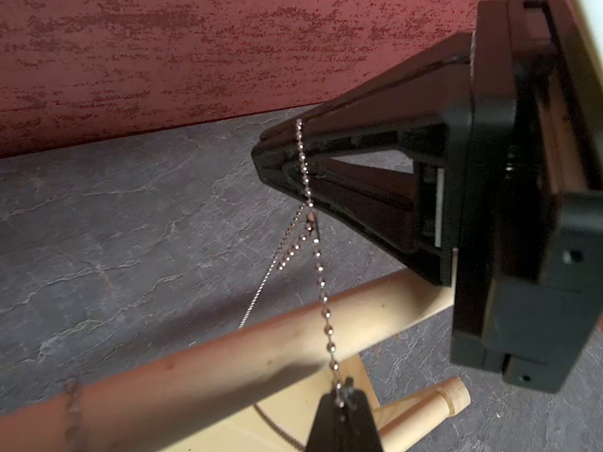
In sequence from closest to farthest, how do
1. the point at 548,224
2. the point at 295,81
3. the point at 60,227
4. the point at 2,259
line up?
the point at 548,224 → the point at 2,259 → the point at 60,227 → the point at 295,81

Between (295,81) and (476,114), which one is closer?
(476,114)

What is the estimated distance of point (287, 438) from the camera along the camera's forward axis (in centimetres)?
30.4

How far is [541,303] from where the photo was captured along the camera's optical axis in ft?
0.228

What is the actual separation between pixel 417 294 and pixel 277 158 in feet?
0.216

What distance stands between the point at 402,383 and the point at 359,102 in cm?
33.5

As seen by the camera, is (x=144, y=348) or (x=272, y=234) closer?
(x=144, y=348)

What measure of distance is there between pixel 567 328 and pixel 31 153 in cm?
42.3

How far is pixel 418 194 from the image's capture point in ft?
0.356

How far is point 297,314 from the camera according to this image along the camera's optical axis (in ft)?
0.334

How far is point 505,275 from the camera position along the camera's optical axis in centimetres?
7.0

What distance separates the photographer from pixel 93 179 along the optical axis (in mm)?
366

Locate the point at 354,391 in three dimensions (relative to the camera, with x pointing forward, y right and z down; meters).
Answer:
(0.094, 0.014, 0.039)

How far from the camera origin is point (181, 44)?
35.0cm

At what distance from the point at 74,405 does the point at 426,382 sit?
37.5 centimetres

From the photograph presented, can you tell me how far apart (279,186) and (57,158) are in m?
0.313

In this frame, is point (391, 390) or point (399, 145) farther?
point (391, 390)

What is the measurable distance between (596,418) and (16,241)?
65.2 centimetres

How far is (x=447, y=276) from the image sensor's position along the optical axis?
0.115m

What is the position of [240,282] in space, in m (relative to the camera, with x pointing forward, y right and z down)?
(0.367, -0.056, 0.050)

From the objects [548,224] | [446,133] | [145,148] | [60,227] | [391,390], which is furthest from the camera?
[145,148]

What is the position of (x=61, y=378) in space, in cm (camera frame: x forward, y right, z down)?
(29.0, -16.9, 10.1)

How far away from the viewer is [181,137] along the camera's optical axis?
0.420m
